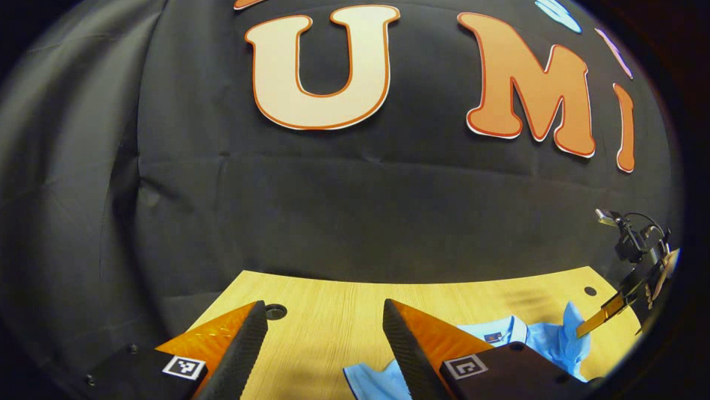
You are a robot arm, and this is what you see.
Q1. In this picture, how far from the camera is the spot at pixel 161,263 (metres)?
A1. ~0.435 metres

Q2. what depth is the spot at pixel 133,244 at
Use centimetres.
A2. ~38.2 centimetres

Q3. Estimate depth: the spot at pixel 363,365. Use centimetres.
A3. ~29.6 centimetres

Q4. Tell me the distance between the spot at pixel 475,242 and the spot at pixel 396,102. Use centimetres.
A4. ~36.7 centimetres

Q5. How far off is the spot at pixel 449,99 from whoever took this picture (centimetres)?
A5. ~36.6 centimetres

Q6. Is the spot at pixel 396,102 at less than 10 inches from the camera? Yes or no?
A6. no

